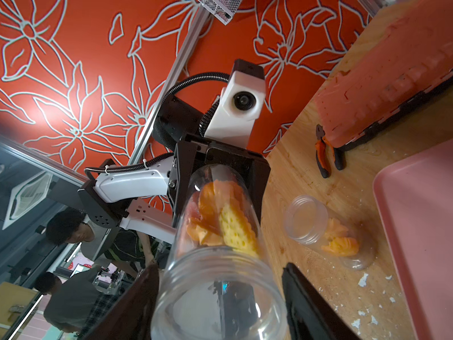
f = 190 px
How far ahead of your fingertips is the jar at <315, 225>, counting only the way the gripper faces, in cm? I'd say 13.0 cm.
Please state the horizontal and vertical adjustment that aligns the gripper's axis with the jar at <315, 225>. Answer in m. To center the jar at <315, 225> on the tool axis, the gripper moves 0.122 m to the right and 0.090 m down.
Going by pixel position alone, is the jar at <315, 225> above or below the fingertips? In the image, the jar at <315, 225> is above the fingertips.
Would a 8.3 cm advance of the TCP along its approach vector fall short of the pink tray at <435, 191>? Yes.
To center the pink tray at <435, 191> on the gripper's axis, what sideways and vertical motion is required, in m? In gripper coordinates, pointing the fingers straight at the pink tray at <435, 191> calls for a shift of 0.282 m to the right and 0.054 m down.
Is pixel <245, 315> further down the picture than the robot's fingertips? Yes.
